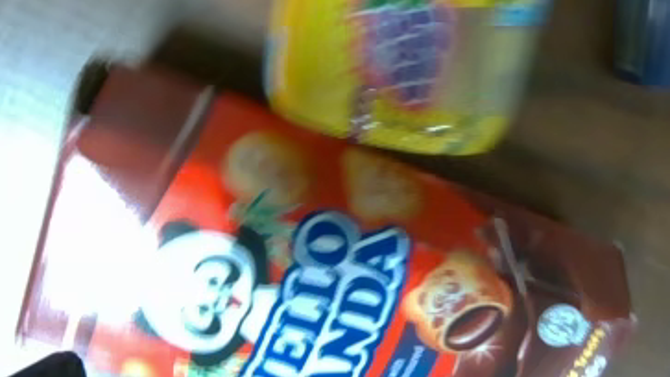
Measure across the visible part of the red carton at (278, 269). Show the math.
True size ≈ 14.1 cm
Endpoints: (53, 194), (599, 376)
Size in pixels = √((599 − 53)² + (376 − 194)²) = 576 px
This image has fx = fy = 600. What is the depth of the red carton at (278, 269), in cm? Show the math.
Distance from the camera = focal length × true size ÷ size in pixels = 600 × 14.1 ÷ 576 = 14.7 cm
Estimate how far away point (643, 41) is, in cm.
15.6
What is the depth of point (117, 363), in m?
0.140
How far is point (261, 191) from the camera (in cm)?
13.4
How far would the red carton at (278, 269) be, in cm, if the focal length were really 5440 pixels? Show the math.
Distance from the camera = focal length × true size ÷ size in pixels = 5440 × 14.1 ÷ 576 = 133.2 cm
